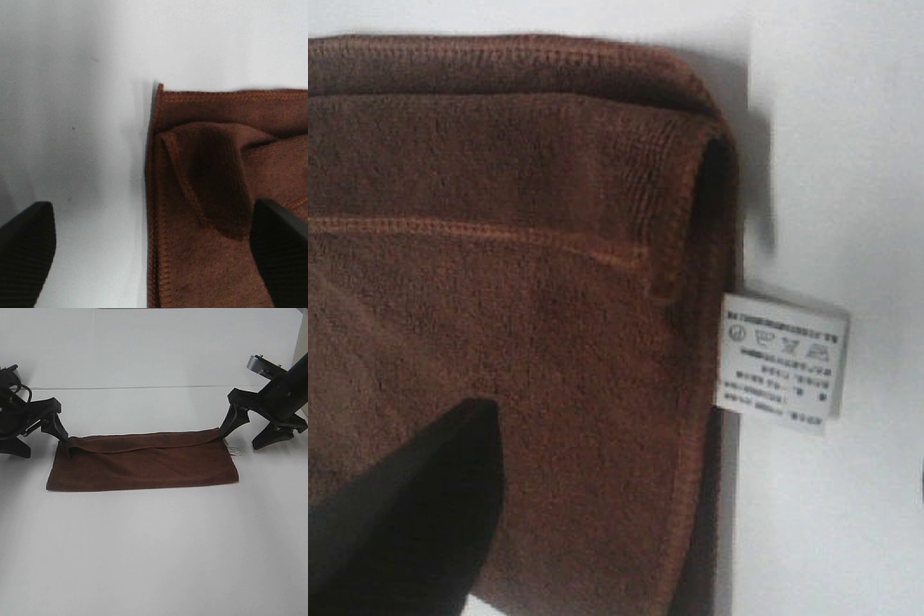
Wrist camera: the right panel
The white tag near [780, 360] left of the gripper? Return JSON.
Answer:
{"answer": false}
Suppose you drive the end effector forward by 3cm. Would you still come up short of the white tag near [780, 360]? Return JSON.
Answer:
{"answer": false}
